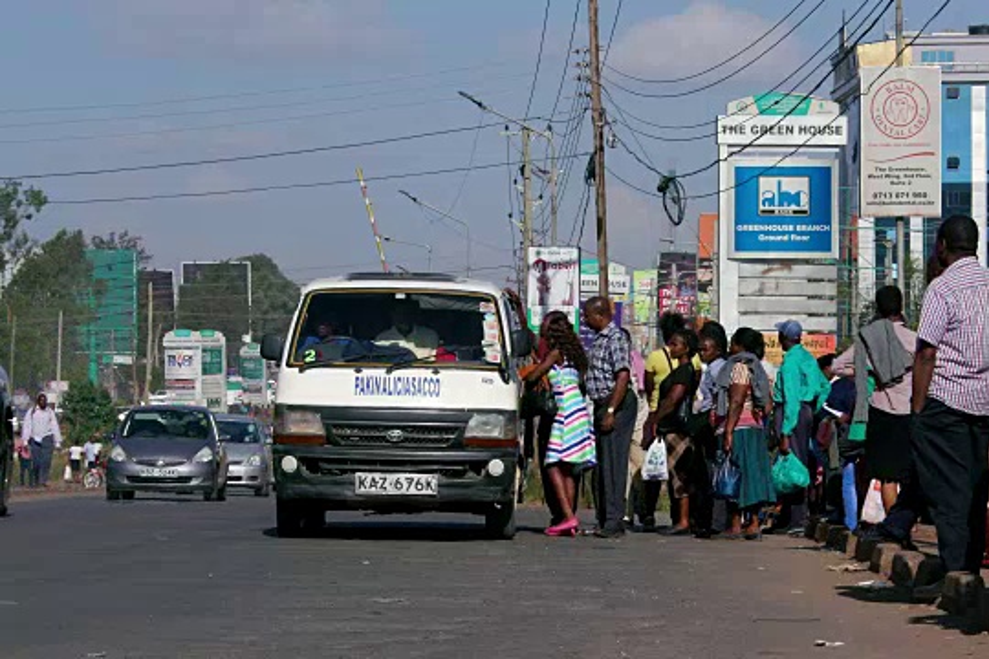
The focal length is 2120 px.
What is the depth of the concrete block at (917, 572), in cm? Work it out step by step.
Endpoints: (891, 572), (945, 572)
Real size ~ 29.4 cm
Size in the image = 945 - 891 = 54 px
Depth = focal length * real size / size in the image = 2120 * 29.4 / 54 = 1154.2 cm
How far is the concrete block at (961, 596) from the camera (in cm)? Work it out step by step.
Endpoints: (941, 588), (984, 588)
Real size ~ 20.4 cm
Size in the image = 984 - 941 = 43 px
Depth = focal length * real size / size in the image = 2120 * 20.4 / 43 = 1005.8 cm
